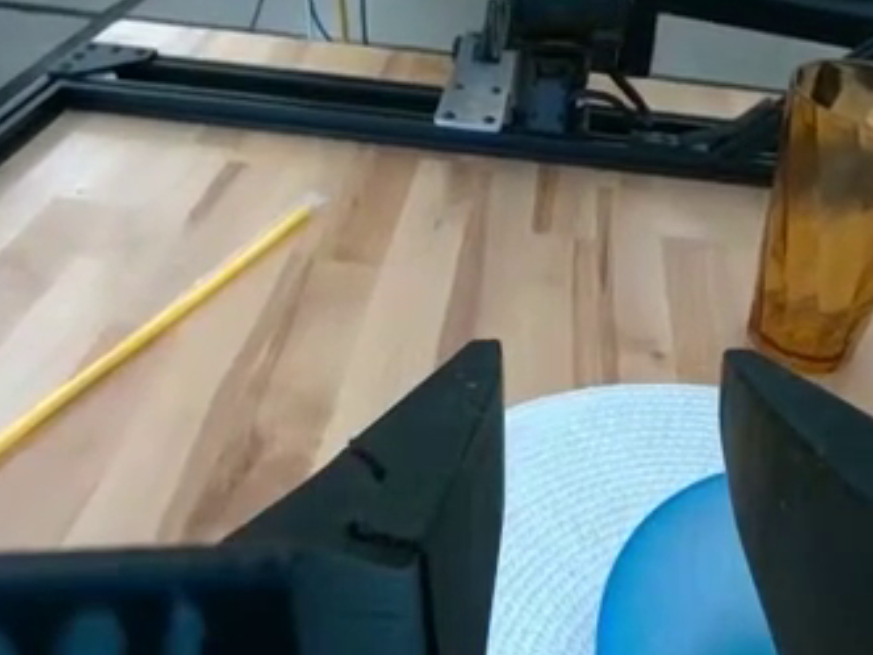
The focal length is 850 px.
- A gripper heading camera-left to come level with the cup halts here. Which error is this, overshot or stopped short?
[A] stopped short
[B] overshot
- [B]
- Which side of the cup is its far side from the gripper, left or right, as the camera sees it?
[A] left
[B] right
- [B]
